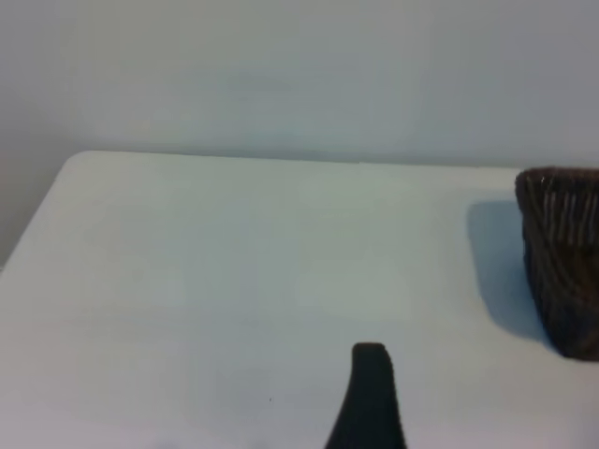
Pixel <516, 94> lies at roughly 636 mm from the camera.
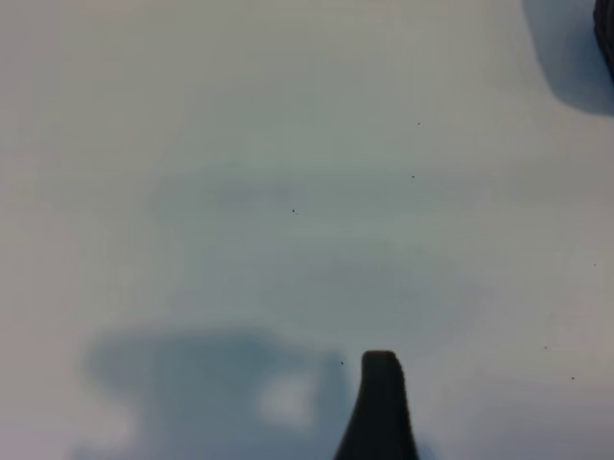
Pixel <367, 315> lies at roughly 303 mm from the camera.
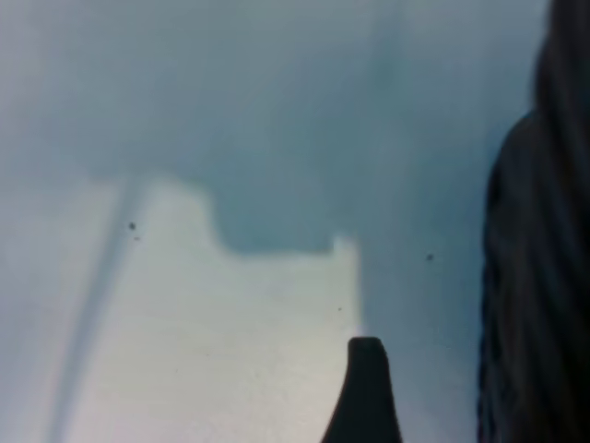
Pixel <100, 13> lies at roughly 144 mm from the camera.
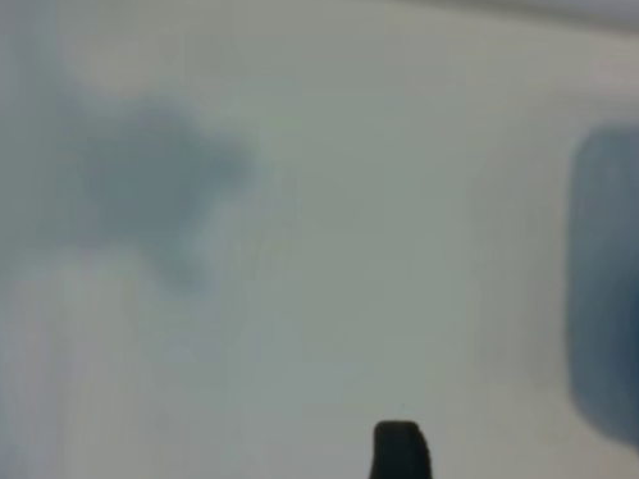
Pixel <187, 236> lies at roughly 396 mm from the camera.
